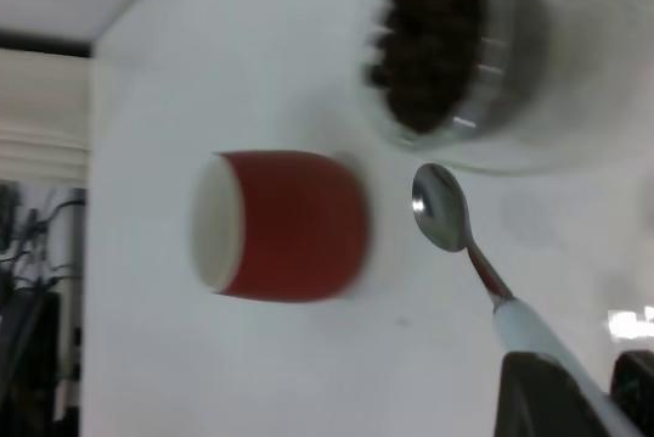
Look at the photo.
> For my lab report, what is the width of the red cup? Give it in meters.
0.109 m
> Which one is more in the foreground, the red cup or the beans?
the beans
